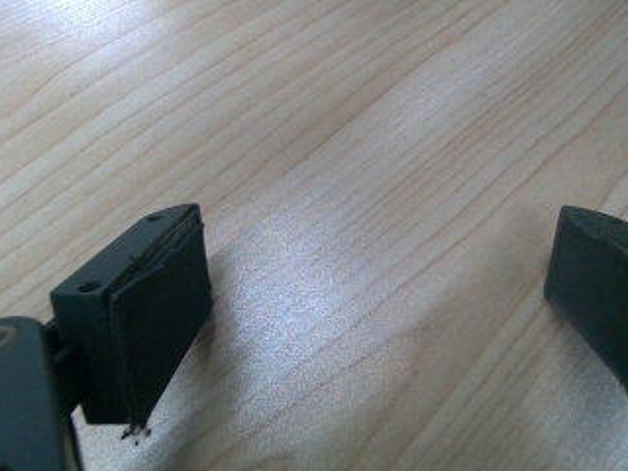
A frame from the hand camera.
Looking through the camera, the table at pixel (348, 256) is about 105 mm away.
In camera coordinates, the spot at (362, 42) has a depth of 135 mm.
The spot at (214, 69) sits 133 mm from the camera.
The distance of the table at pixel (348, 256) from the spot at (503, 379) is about 45 mm.
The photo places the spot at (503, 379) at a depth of 91 mm.
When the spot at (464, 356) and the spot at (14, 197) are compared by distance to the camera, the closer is the spot at (464, 356).
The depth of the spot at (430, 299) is 99 mm.
